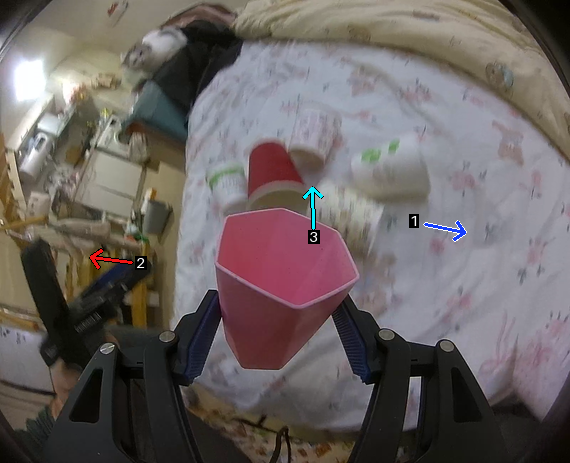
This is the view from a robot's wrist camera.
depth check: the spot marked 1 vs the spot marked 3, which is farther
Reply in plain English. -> Between the spot marked 1 and the spot marked 3, the greater distance from the camera belongs to the spot marked 3.
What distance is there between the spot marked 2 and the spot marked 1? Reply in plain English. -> The spot marked 2 and the spot marked 1 are 1.971m apart.
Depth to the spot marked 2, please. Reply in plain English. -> Seen from the camera, the spot marked 2 lies at a depth of 1.253m.
